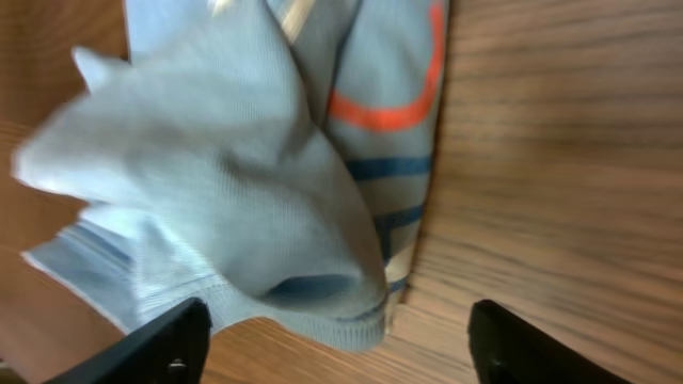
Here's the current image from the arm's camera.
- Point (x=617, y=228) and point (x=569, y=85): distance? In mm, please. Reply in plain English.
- Straight line: 56 millimetres.
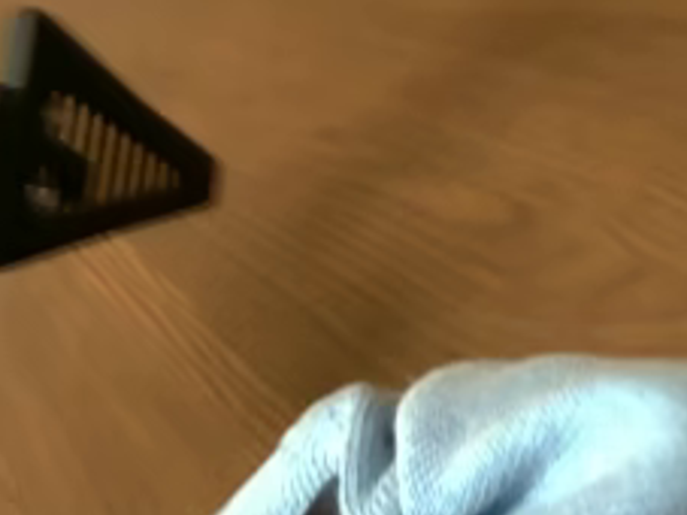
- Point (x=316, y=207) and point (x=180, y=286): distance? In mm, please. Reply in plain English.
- Straight line: 118 millimetres.
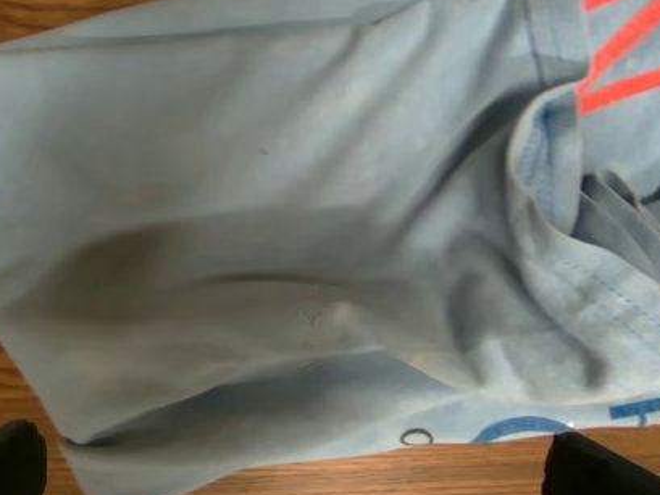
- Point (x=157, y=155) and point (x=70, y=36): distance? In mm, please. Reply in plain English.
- Straight line: 50 millimetres.
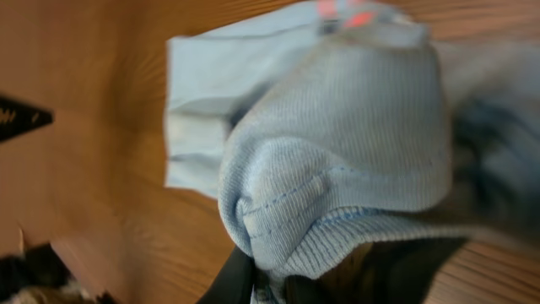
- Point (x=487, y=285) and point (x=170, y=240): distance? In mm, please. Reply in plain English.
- Straight line: 364 millimetres.
